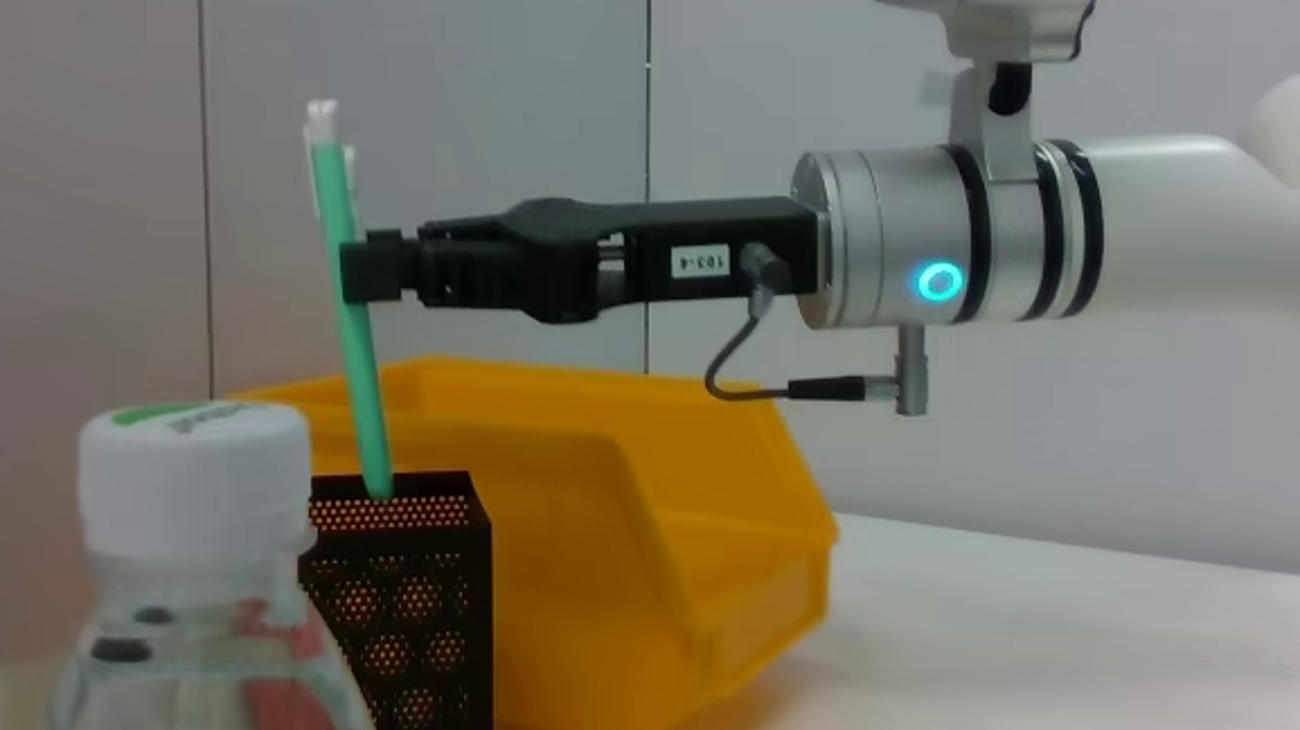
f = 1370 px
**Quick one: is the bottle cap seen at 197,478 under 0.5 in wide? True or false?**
False.

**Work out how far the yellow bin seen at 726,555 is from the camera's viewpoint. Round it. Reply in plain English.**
Close to 23 in.

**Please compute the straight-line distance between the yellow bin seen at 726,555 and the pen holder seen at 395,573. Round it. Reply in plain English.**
Estimated: 9 in.

